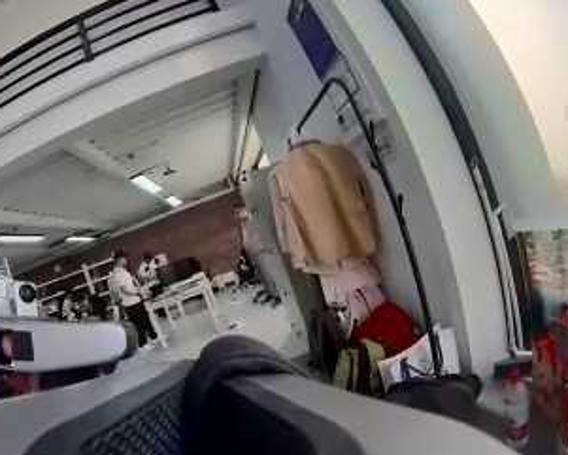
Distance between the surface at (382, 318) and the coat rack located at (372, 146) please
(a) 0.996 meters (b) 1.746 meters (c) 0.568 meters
(a) 0.996 meters
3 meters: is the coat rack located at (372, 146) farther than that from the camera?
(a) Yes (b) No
(b) No
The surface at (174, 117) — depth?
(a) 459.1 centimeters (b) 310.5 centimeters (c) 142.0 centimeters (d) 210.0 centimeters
(b) 310.5 centimeters
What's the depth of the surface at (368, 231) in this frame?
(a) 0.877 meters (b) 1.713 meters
(b) 1.713 meters
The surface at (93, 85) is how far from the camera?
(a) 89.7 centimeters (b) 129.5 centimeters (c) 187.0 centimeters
(c) 187.0 centimeters
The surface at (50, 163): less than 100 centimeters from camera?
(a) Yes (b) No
(b) No
